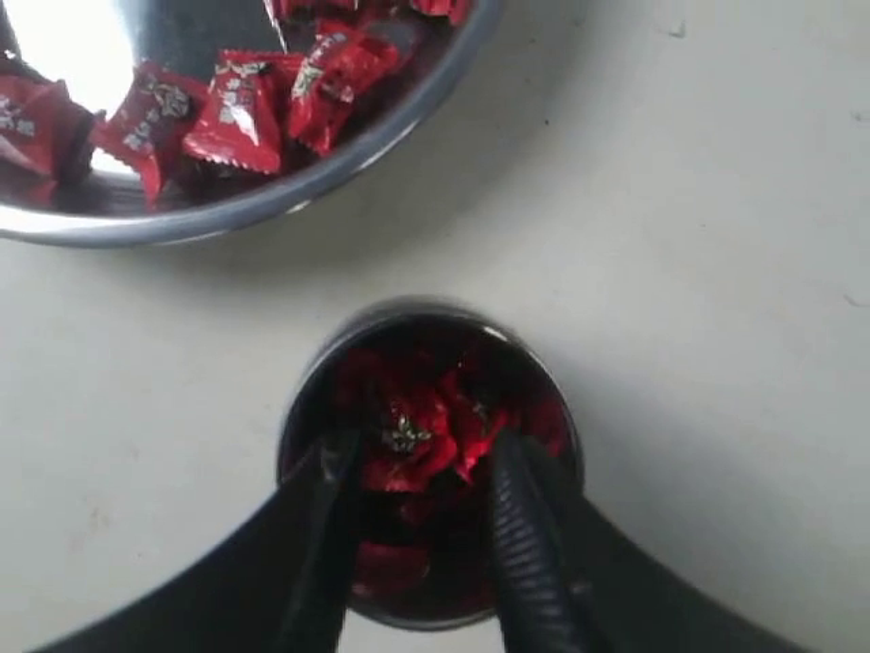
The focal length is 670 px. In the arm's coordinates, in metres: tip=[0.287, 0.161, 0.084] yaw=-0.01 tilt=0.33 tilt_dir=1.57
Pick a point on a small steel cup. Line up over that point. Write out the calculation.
Small steel cup: at (409, 317)
Spot straight below the gripper: (428, 418)
Offset right in the image ≈ -0.005 m
Offset up in the image ≈ 0.027 m
Image right, in the arm's axes = (cos(yaw), sin(yaw)) = (cos(-0.01), sin(-0.01)) = (1.000, -0.010)
Image up, in the arm's axes = (-sin(yaw), cos(yaw)) = (0.010, 1.000)
Move = offset right * image right + offset up * image up = -0.005 * (1.000, -0.010) + 0.027 * (0.010, 1.000) = (-0.005, 0.027) m
New position = tip + move = (0.287, 0.161) + (-0.005, 0.027) = (0.282, 0.188) m
Length of the move = sqrt((-0.005)^2 + 0.027^2) = 0.027 m
Lined up to begin with (within 0.02 m)? 0.027 >= 0.02, so no
